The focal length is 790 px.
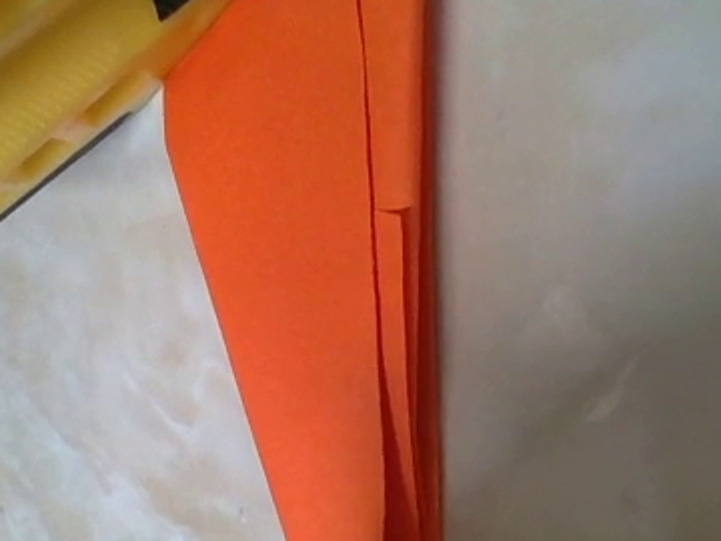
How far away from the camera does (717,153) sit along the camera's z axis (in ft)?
0.20

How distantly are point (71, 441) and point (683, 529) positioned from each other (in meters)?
0.12

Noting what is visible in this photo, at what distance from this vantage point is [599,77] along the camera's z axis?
67 mm

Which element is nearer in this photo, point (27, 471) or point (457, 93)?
point (457, 93)

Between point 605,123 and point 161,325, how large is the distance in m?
0.08

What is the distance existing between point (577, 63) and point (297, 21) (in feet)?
0.11

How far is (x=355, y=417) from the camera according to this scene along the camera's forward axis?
0.300 feet

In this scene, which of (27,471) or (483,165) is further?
(27,471)

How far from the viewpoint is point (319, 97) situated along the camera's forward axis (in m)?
0.09

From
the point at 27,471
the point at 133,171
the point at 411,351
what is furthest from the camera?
the point at 27,471

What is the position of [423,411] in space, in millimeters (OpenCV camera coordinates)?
(7, 16, 86)

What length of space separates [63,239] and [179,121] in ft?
0.16

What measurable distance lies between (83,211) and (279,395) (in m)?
0.06

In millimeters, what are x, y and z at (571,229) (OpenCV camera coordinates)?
(19, -4, 71)

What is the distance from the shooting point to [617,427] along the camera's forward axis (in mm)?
71

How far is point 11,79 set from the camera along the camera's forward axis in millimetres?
81

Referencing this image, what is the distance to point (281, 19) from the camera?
88 mm

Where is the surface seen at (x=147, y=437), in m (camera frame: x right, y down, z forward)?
(-0.036, 0.029, 0.132)

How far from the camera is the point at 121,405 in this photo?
0.14 m

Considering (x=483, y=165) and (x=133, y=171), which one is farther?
(x=133, y=171)

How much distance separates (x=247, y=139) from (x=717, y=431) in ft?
0.20

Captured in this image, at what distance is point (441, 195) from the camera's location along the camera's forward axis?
8.1 cm

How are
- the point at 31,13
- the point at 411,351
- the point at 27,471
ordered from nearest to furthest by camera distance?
the point at 31,13, the point at 411,351, the point at 27,471
